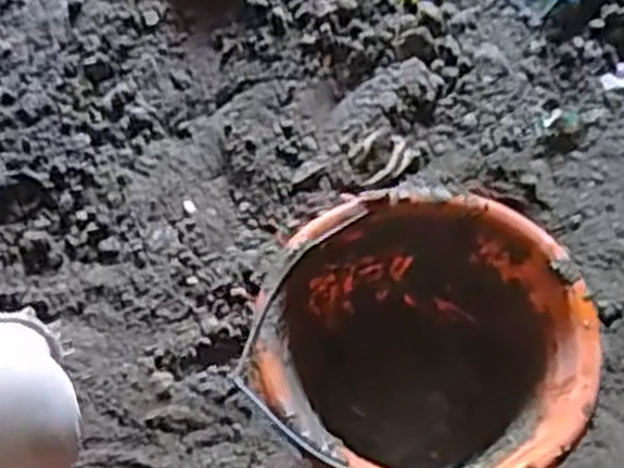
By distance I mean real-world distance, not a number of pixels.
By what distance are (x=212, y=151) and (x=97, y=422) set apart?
0.964 feet

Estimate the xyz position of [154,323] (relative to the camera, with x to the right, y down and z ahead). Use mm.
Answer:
(-147, 84, 796)

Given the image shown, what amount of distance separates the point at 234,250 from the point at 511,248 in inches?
10.49

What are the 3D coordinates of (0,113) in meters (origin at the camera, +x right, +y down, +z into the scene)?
(-0.300, -0.114, 0.829)

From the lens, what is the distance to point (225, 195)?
2.828 feet

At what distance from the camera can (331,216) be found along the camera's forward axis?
696mm

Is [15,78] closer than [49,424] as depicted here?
No

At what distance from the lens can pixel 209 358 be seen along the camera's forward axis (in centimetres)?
78.6

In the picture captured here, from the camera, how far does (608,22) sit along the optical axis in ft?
3.169

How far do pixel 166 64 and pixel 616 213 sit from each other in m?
0.485

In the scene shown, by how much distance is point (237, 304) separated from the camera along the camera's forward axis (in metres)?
0.808

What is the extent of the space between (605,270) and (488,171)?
0.504 feet

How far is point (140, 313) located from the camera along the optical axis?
0.799 metres

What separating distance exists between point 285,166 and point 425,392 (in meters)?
0.267

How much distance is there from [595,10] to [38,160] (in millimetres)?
612

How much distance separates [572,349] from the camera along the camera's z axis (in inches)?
25.88

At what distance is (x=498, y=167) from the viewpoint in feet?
2.991

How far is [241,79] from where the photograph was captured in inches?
35.84

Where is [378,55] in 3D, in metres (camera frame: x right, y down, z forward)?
(0.070, -0.188, 0.942)

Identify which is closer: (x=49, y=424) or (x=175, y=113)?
(x=49, y=424)
